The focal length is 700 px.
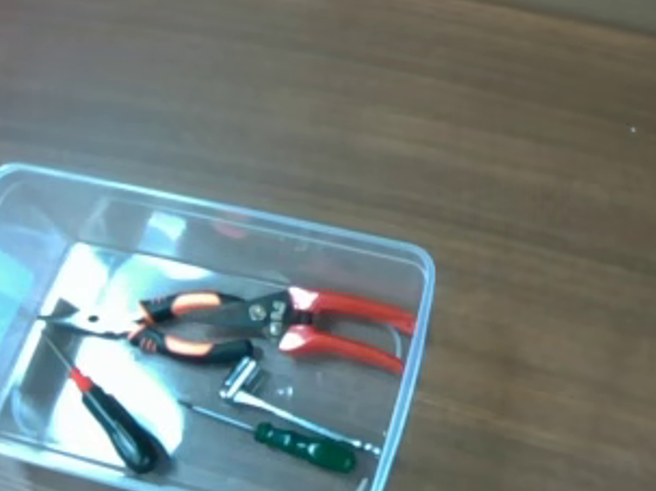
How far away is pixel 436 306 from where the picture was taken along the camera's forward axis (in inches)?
20.80

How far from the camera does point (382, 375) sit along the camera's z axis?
509 millimetres

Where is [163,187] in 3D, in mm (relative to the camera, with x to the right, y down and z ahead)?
(-133, -47, 612)

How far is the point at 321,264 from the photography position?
1.725 feet

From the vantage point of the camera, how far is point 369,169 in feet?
1.938

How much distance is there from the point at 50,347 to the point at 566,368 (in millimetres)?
385

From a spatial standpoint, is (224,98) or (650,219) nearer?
(650,219)

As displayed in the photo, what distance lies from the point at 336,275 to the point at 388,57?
22.6 cm

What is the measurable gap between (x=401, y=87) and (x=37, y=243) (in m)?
0.317

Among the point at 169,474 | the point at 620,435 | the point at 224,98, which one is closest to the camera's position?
the point at 620,435

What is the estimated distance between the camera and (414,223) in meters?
0.562

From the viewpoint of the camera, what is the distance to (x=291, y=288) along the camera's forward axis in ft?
1.743

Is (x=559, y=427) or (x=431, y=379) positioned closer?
(x=559, y=427)

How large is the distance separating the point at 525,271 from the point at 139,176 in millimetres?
329

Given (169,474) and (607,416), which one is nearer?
(607,416)

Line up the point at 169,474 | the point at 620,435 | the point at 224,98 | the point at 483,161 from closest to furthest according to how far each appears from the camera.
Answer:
the point at 620,435
the point at 169,474
the point at 483,161
the point at 224,98

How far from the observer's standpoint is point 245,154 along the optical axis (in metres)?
0.615

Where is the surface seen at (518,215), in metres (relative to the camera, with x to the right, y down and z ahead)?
(0.153, -0.024, 0.551)

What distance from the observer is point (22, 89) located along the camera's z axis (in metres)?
0.681

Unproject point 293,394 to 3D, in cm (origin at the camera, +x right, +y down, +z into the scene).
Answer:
(-2.4, 10.9, 51.3)

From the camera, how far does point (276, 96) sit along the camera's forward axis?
0.637 metres

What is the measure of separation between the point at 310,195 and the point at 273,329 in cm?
12.5

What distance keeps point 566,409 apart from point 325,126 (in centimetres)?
30.9
